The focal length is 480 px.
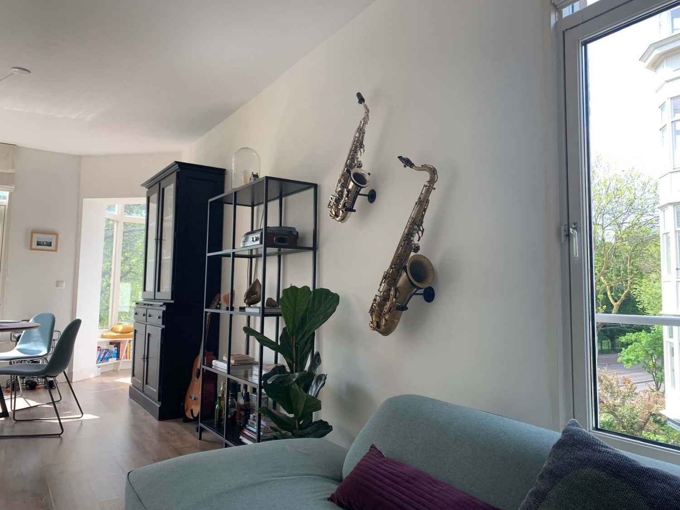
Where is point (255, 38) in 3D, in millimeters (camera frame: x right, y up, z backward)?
(-562, 1445, -3203)

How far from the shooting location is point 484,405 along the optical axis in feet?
6.65

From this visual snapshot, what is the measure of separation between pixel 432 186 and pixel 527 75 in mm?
601

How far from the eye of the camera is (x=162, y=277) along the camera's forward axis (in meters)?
4.59

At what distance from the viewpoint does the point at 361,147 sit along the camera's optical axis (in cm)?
280

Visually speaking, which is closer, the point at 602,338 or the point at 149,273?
the point at 602,338

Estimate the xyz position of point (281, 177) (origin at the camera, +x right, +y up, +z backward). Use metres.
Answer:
(-0.46, 0.61, -3.76)

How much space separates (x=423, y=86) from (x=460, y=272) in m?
0.99

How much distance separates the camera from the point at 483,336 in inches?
80.9

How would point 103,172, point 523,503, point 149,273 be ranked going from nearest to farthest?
point 523,503 < point 149,273 < point 103,172

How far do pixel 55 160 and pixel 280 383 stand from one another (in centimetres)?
503

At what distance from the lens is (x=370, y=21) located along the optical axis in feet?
9.34

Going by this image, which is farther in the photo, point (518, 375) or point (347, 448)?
point (347, 448)

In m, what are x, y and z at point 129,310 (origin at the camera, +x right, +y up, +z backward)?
(-3.15, -0.84, -7.18)

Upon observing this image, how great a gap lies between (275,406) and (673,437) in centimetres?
251

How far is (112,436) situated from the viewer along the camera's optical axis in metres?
3.68

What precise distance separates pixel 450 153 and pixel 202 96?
2732 millimetres

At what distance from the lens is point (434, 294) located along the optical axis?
7.48 ft

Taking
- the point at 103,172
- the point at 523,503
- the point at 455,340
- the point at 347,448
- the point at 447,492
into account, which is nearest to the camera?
the point at 523,503

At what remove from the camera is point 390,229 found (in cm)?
257

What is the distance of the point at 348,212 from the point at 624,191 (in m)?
1.47

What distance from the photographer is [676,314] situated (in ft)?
4.98

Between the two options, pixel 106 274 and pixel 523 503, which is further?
pixel 106 274
